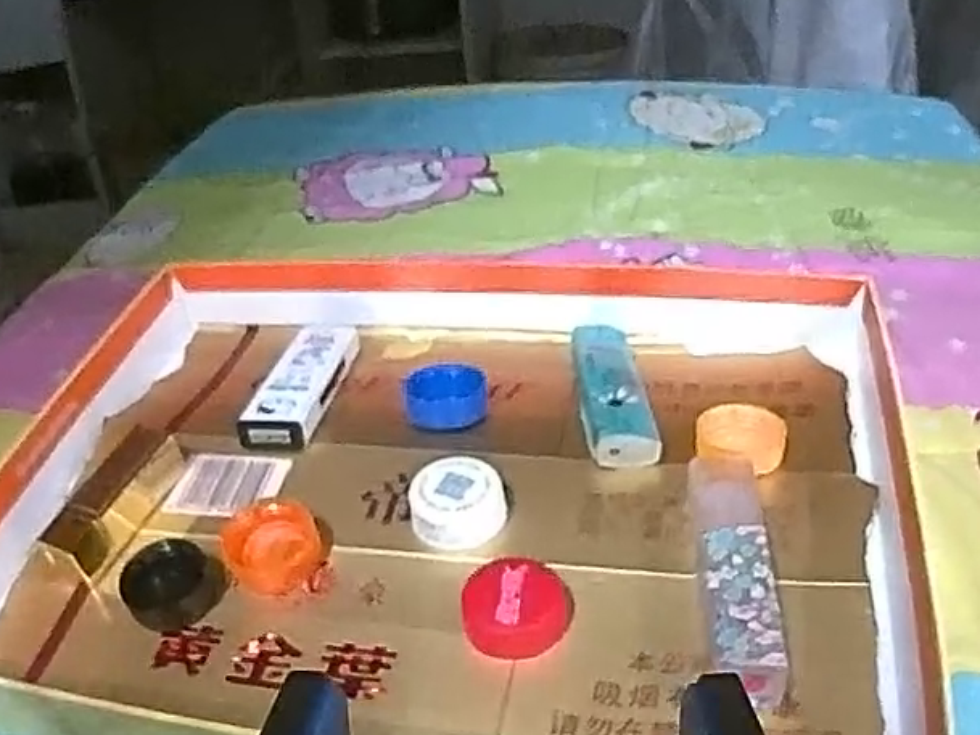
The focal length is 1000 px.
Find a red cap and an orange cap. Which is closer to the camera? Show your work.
Red cap: pixel (517, 607), depth ≈ 27.5 cm
Orange cap: pixel (275, 542), depth ≈ 30.6 cm
Depths: 27.5 < 30.6
Closer: red cap
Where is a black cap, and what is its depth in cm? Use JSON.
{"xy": [171, 579], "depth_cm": 29.5}
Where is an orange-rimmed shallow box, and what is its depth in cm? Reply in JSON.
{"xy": [893, 499], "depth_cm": 29.3}
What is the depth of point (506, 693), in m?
0.268
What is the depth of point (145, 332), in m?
0.404
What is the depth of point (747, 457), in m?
0.317
